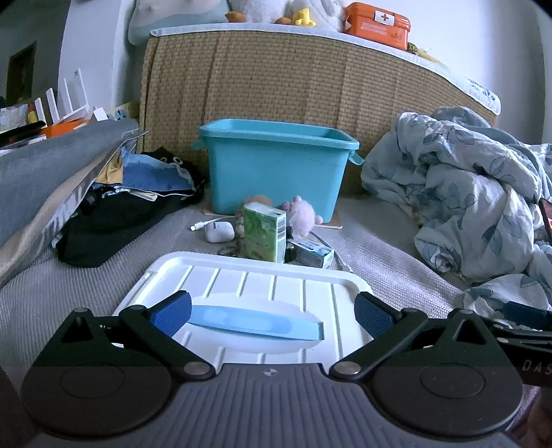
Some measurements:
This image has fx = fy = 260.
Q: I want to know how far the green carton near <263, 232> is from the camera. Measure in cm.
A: 31.1
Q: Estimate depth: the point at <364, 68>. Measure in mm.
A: 594
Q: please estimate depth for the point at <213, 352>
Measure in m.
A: 0.196
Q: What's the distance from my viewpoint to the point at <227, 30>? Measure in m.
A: 0.540
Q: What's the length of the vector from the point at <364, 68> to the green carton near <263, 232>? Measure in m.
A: 0.609
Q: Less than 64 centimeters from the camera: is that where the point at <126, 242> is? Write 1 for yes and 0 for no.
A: 1
